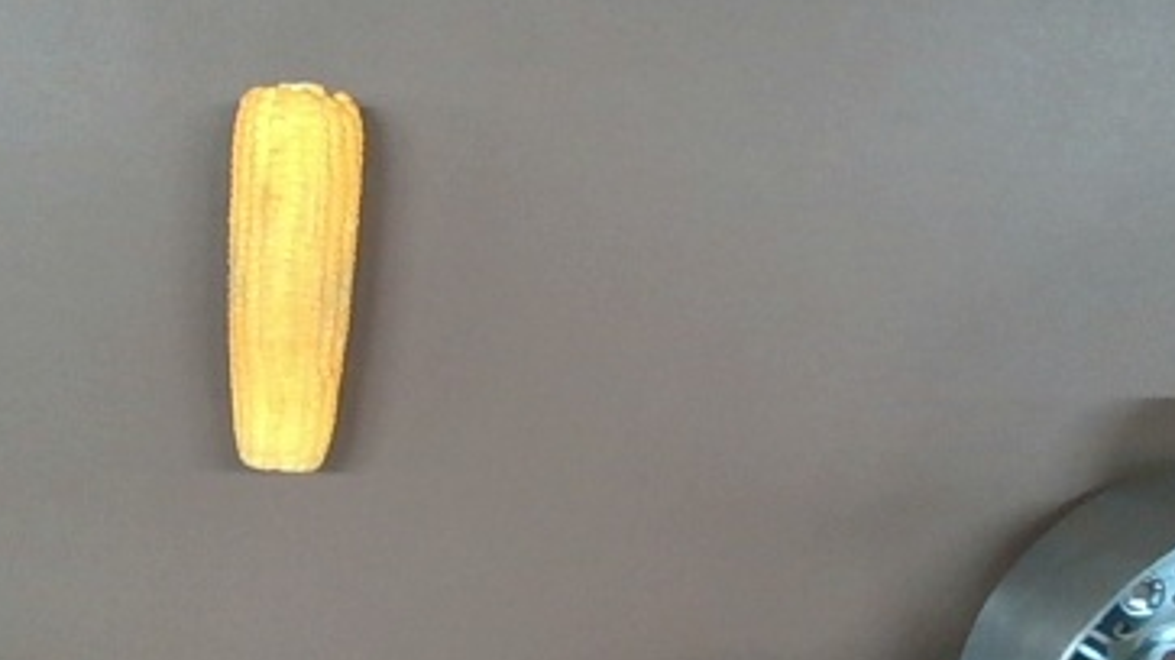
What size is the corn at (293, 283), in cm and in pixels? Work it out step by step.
Physical size ~ 15.3 cm
Endpoints: (289, 471), (298, 86)
Size in the image = sqrt((298 - 289)**2 + (471 - 86)**2) = 385 px
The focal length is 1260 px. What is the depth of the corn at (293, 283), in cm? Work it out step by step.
Depth = focal length * physical size / size in the image = 1260 * 15.3 / 385 = 50.1 cm
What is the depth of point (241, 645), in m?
0.574
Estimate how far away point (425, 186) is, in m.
0.527
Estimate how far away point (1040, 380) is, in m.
0.550
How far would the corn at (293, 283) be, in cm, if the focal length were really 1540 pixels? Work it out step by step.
Depth = focal length * physical size / size in the image = 1540 * 15.3 / 385 = 61.2 cm
